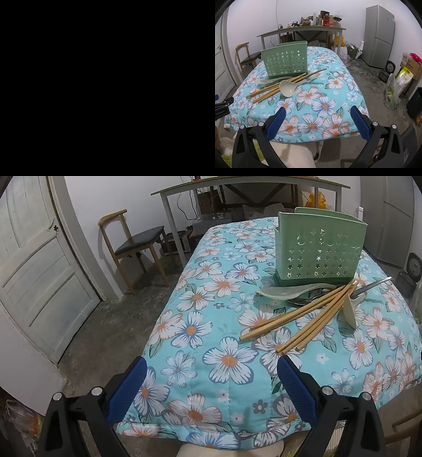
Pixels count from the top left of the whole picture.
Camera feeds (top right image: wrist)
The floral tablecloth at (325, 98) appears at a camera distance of 244 millimeters.
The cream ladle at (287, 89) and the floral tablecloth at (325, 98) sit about 129 millimeters from each other.
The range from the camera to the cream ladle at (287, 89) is 258 millimeters.
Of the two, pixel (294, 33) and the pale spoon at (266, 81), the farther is pixel (294, 33).
